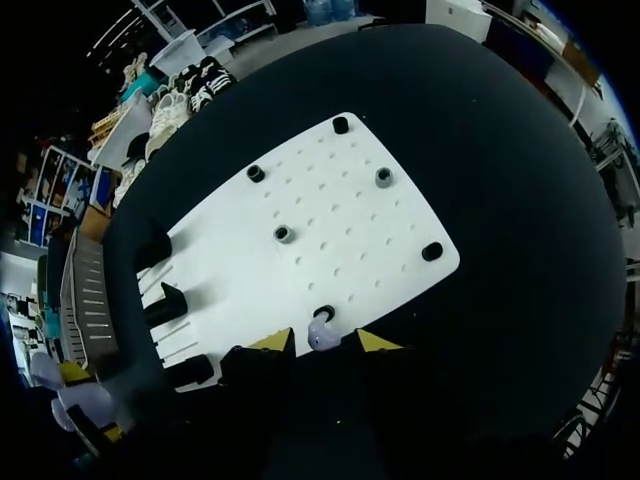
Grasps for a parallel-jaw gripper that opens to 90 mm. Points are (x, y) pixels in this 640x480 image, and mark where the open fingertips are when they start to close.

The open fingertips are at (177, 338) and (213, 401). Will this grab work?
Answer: Yes

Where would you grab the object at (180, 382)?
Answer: [[184, 347], [206, 391]]

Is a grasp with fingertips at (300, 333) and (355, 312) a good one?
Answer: Yes

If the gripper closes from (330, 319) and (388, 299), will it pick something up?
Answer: No

